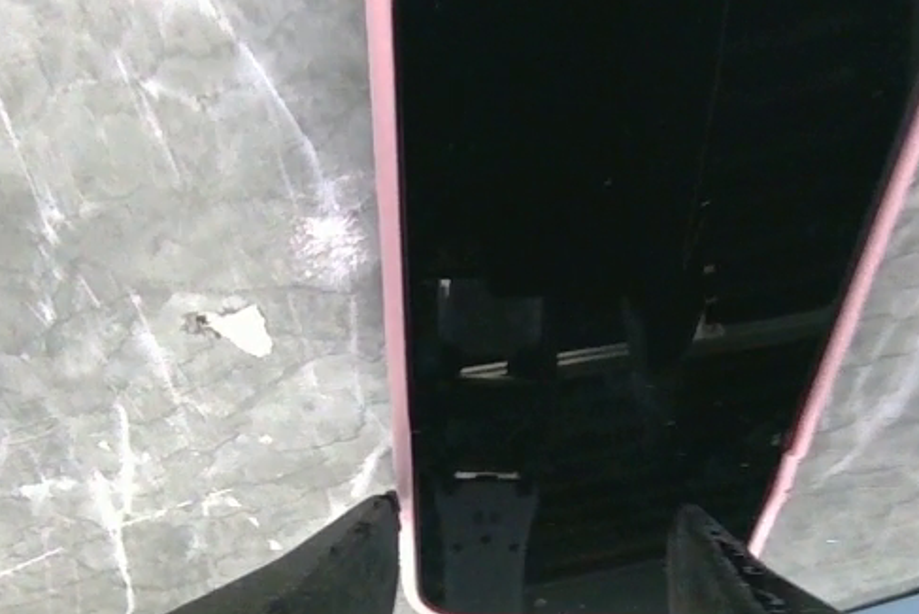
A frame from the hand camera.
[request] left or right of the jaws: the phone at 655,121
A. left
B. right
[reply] B
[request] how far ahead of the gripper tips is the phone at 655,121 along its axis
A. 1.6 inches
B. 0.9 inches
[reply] B
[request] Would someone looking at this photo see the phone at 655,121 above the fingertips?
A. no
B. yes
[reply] B
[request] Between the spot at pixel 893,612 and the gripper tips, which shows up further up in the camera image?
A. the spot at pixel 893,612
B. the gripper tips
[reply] B
